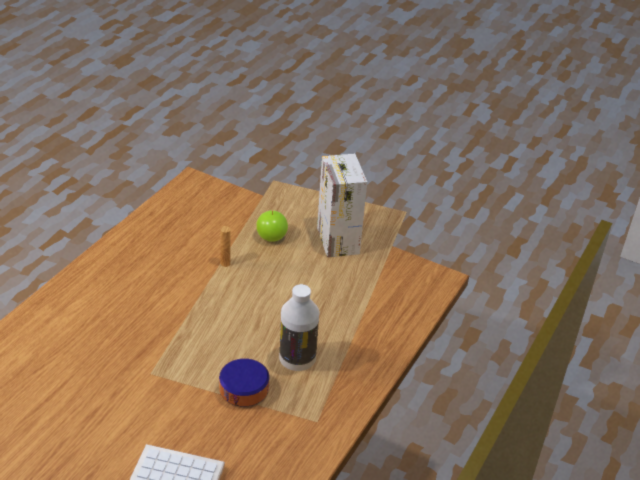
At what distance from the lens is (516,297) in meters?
2.860

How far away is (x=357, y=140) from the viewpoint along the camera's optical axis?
3.467m

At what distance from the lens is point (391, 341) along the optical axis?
1.764 meters

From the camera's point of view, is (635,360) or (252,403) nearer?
(252,403)

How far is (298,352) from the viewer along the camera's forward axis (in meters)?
1.666

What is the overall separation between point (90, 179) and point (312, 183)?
0.735 m

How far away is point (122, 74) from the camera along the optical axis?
12.254 ft

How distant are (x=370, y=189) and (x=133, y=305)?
5.108ft

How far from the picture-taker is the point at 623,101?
3.785 meters

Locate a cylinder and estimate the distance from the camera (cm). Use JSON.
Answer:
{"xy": [225, 246], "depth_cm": 186.6}

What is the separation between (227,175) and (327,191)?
1424mm

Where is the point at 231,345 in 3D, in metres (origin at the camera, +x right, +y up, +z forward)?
(-0.159, -0.189, 1.734)

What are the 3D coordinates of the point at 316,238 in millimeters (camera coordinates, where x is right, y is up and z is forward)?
(-7, 3, 1982)

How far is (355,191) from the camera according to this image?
6.053 ft

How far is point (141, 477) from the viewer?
58.51 inches

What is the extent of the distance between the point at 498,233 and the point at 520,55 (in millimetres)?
1230

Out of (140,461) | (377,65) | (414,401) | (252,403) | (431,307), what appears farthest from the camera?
(377,65)

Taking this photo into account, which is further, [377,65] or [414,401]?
[377,65]

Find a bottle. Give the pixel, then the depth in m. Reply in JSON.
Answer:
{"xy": [299, 330], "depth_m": 1.632}
